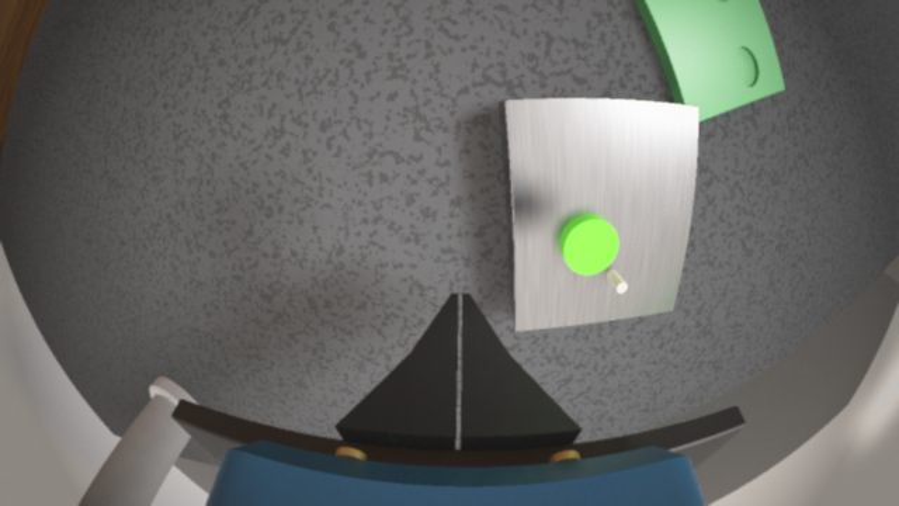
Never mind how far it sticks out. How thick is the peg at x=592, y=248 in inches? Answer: 1.0
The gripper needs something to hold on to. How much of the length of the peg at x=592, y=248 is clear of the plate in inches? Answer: 0.3
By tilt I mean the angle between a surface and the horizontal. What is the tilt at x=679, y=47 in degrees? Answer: 0
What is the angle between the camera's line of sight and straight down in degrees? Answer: 24
